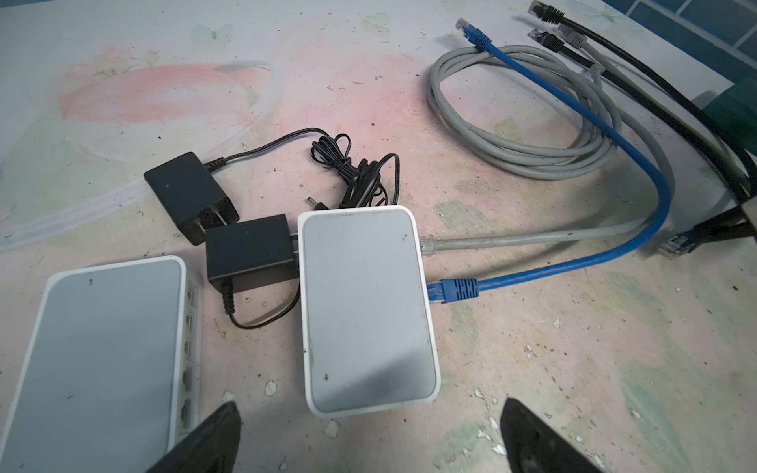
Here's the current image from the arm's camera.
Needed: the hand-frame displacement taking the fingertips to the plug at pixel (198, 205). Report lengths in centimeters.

10.7 centimeters left, 4.0 centimeters up and 10.7 centimeters forward

